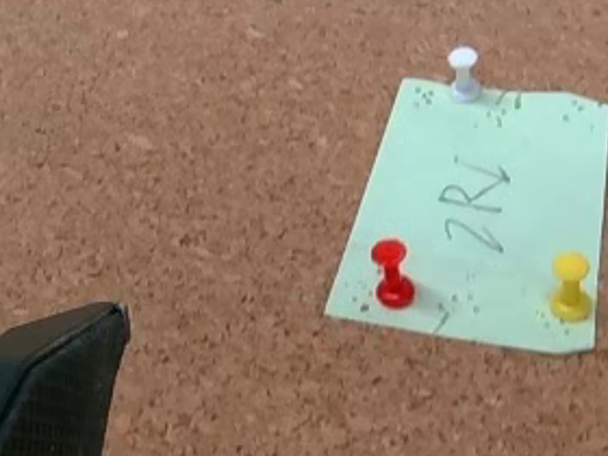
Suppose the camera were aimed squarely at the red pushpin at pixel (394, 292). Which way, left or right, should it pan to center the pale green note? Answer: Right
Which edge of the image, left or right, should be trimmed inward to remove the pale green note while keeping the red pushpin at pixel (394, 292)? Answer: Right
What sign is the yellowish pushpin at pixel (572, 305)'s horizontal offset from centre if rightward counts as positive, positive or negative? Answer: Positive
